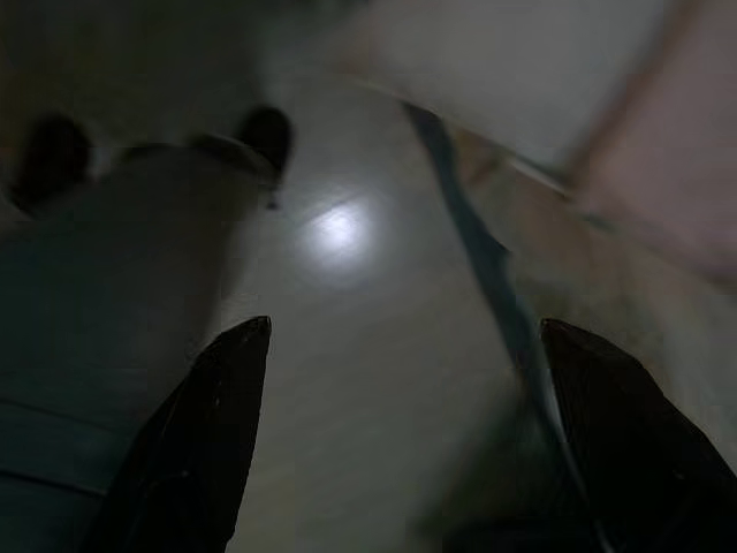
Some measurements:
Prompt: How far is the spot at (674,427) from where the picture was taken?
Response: Around 7.4 centimeters

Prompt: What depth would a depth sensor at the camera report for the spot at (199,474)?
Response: Around 7.1 centimeters

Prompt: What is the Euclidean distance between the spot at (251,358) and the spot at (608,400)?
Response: Around 7.1 centimeters

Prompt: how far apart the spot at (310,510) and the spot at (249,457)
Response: Around 84.2 centimeters

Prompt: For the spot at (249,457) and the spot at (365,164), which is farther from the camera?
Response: The spot at (365,164)

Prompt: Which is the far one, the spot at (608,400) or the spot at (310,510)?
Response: The spot at (310,510)

